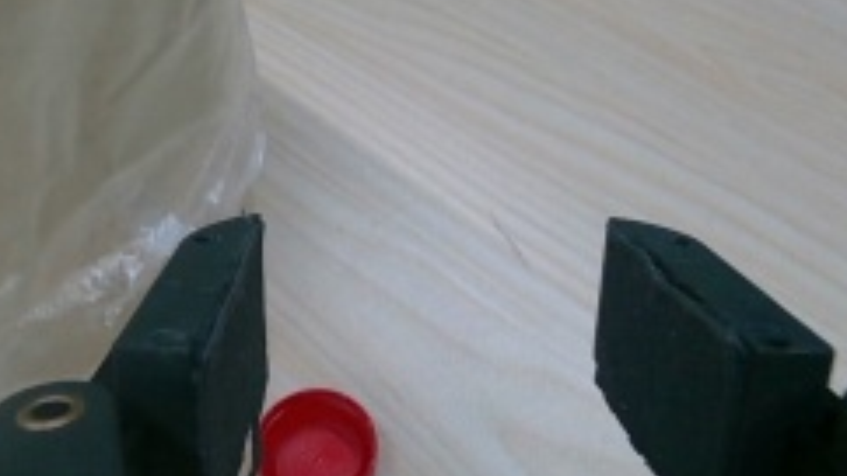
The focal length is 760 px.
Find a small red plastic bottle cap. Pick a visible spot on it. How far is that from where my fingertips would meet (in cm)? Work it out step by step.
Where the fingertips would meet: at (426, 267), depth ~ 11.2 cm
Small red plastic bottle cap: at (320, 428), depth ~ 21.1 cm
Forward = object depth - fingertip depth = 21.1 - 11.2 = 9.9 cm
Right of the fingertips ~ -2.2 cm
Down from the fingertips ~ 5.1 cm
Straight-line distance = sqrt(forward**2 + right**2 + down**2) = sqrt(9.9**2 + (-2.2)**2 + 5.1**2) = 11.4 cm
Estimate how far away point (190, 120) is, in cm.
16.8
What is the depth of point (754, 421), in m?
0.071
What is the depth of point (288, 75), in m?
0.311
